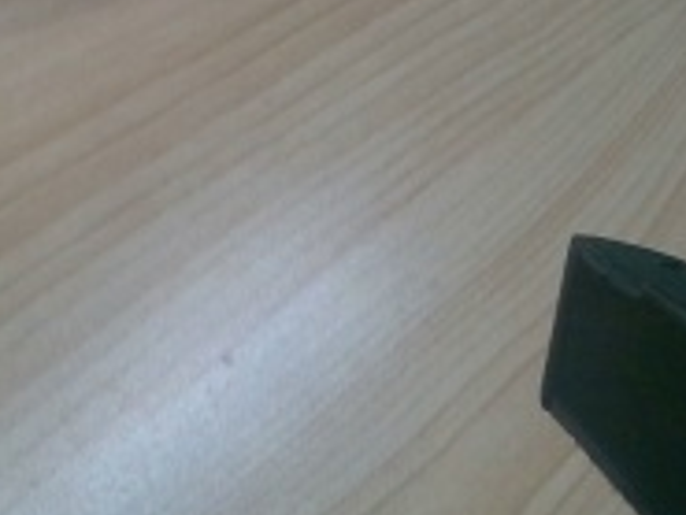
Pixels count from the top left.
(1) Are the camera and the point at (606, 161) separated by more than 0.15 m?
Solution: Yep.
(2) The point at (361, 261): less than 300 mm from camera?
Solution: Yep.
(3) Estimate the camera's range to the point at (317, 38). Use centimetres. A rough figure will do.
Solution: About 25 cm.
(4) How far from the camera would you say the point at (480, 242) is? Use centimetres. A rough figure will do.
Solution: About 21 cm.
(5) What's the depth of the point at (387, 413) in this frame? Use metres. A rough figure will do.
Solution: About 0.17 m.
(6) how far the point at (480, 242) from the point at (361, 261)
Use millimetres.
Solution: About 32 mm.
